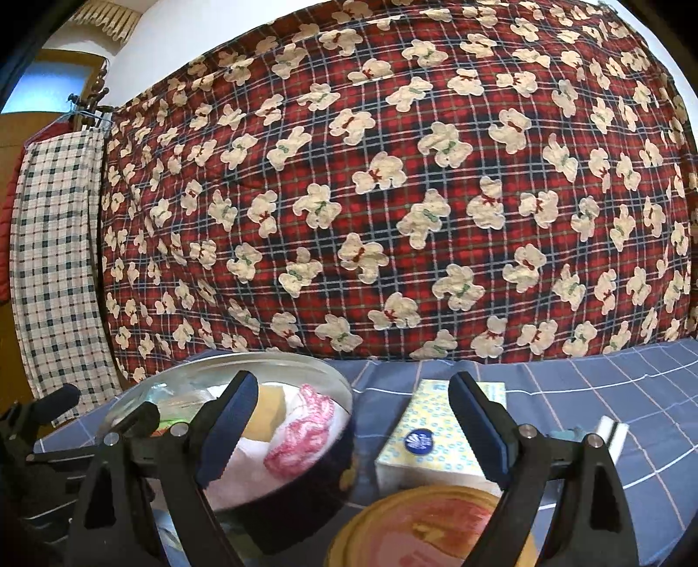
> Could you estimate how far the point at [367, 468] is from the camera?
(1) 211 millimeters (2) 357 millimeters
(1) 211 millimeters
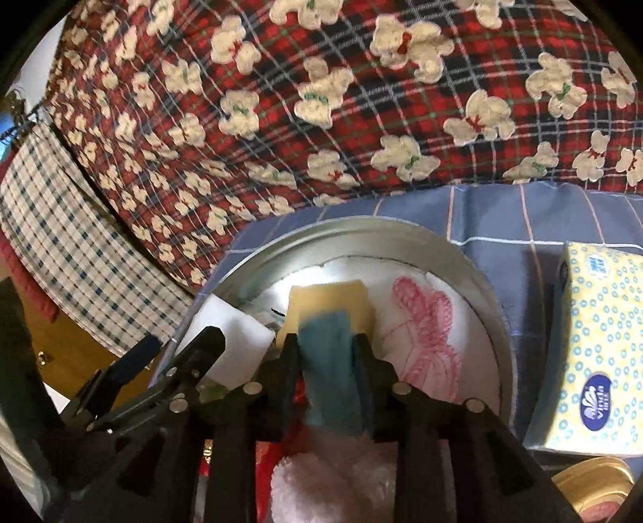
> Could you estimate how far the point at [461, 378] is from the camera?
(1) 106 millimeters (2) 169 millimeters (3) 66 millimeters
(1) 106 millimeters
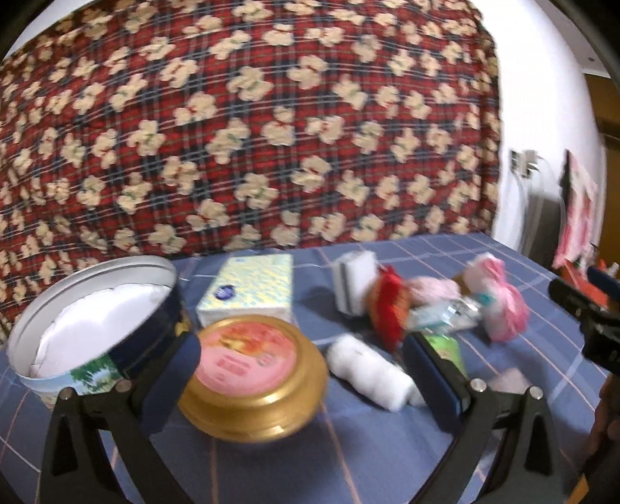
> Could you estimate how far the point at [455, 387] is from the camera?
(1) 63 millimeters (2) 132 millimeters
(1) 63 millimeters
